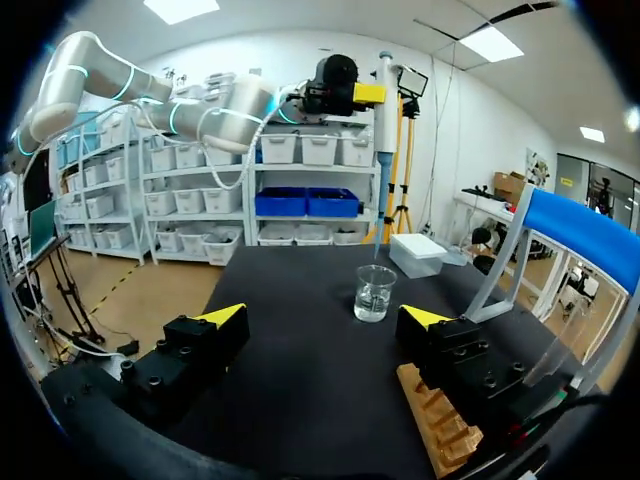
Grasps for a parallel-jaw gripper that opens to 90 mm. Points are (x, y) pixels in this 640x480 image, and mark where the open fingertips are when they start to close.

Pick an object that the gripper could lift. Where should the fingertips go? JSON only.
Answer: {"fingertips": [[348, 285], [399, 293]]}

